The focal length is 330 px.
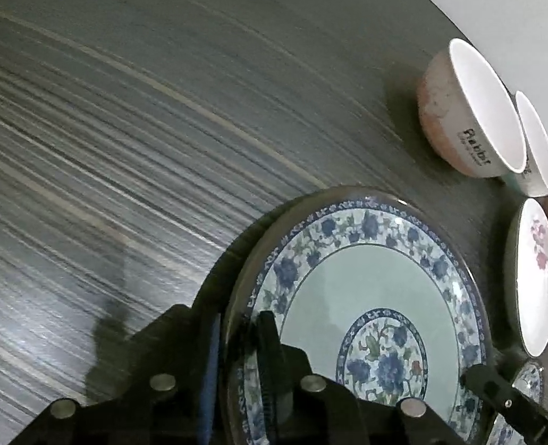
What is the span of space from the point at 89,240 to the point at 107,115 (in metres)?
0.07

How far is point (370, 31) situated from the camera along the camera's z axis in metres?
0.27

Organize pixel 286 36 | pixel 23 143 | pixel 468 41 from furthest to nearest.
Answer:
pixel 468 41 > pixel 286 36 > pixel 23 143

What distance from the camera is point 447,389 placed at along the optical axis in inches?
7.21

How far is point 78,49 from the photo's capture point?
0.486ft

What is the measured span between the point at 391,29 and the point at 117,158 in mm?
300

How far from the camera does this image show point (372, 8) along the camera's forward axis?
28.4 cm

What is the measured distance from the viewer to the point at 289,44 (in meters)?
0.21

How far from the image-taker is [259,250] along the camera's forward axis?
14.3 cm

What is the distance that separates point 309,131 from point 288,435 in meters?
0.17

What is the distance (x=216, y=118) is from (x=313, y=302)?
0.370 ft

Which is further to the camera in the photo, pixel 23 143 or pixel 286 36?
pixel 286 36

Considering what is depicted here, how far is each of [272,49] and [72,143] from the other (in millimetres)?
147

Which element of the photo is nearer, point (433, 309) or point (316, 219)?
point (316, 219)

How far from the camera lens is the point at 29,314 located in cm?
11.1

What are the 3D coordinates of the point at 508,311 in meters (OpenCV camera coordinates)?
(0.229, 0.082, 0.247)

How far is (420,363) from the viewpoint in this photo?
185 millimetres

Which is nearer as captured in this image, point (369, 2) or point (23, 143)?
point (23, 143)

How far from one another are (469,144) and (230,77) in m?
0.17

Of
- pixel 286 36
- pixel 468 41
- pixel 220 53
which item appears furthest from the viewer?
pixel 468 41

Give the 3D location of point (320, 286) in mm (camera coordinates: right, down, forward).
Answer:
(24, 32, 164)

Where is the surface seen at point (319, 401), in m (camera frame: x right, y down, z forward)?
(0.013, 0.045, 0.073)

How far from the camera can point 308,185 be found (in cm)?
19.2
